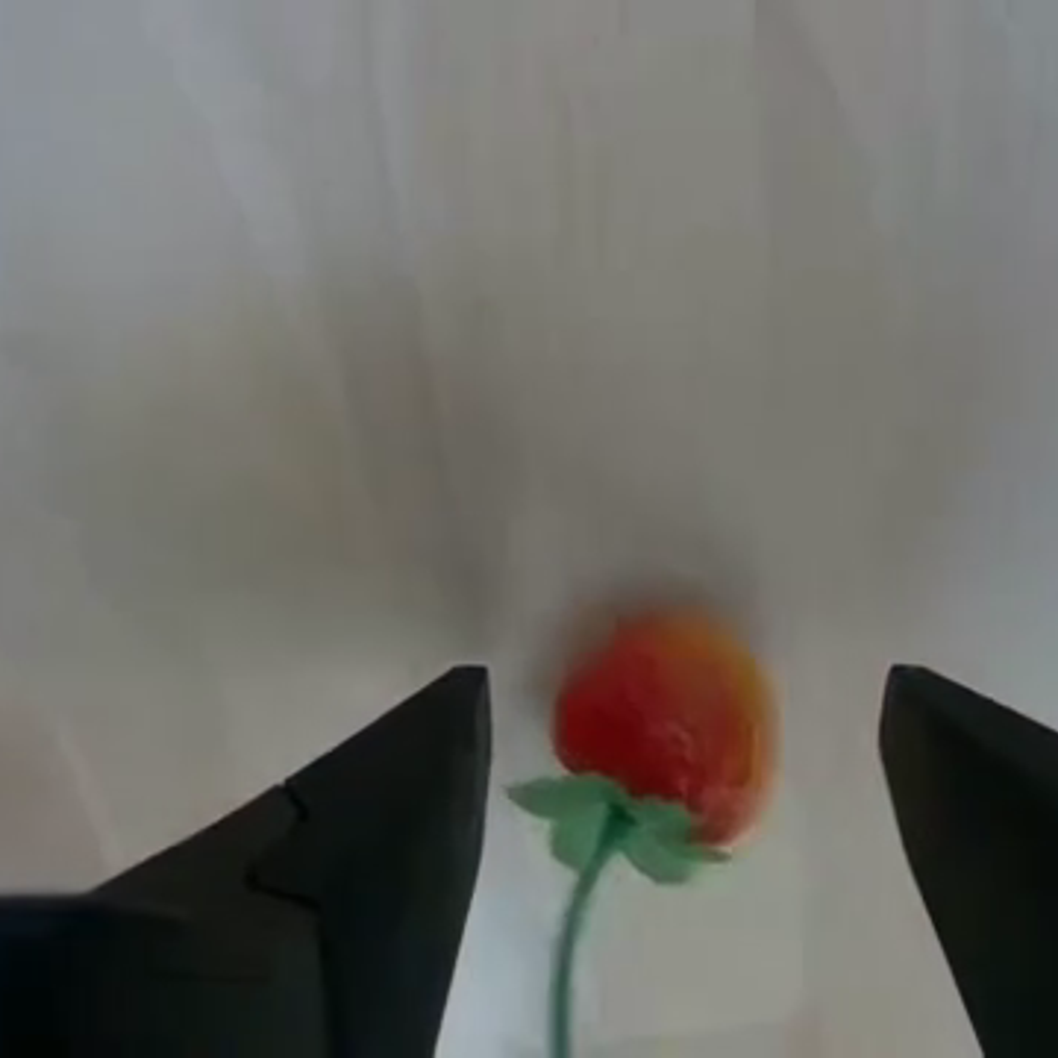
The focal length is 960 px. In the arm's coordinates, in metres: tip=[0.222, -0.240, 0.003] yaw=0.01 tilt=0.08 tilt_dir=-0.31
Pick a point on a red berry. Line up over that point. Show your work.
Red berry: at (662, 721)
Spot straight below the gripper: (663, 705)
Gap right in the picture ≈ 0.000 m
Gap up in the picture ≈ -0.001 m
Picture right, in the arm's axes = (cos(yaw), sin(yaw)) = (cos(0.01), sin(0.01)) = (1.000, 0.010)
Picture up, in the arm's axes = (-sin(yaw), cos(yaw)) = (-0.010, 1.000)
Move = gap right × picture right + gap up × picture up = 0.000 × (1.000, 0.010) + (-0.001) × (-0.010, 1.000) = (0.000, -0.001) m
New position = tip + move = (0.222, -0.240) + (0.000, -0.001) = (0.222, -0.241) m
Length of the move = √(0.000² + (-0.001)²) = 0.001 m
Lined up already (within 0.02 m)? 0.001 < 0.02, so yes
